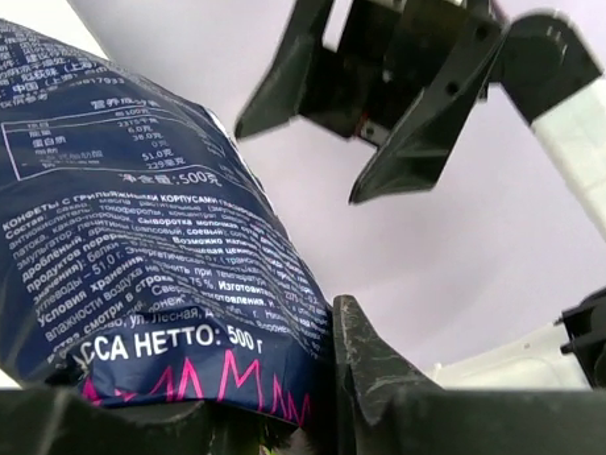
Measure the spot at (460, 379) to the spot at (517, 313), straight line. Measure in centimeters. Return JSON.
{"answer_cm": 32.5}
Say how far the spot at (360, 25) is from the spot at (308, 379). Measure in centimeters. Return JSON.
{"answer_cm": 28.4}
Work out whether the spot at (208, 384) or the spot at (360, 25) is the more distant one. Return JSON.
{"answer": "spot at (360, 25)"}
Order the spot at (460, 379) and the spot at (517, 313) by distance to the camera: which is closest? Return JSON.
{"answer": "spot at (460, 379)"}
Identify the one closer to the camera: the spot at (92, 45) or the spot at (308, 379). Return JSON.
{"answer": "spot at (308, 379)"}
Say the depth of the spot at (476, 205). Measure in centimeters. Return JSON.
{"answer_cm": 69.3}
Length of the straight line joining the spot at (476, 205) and the spot at (208, 384) (centimeters)? Return JSON.
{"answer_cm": 66.5}
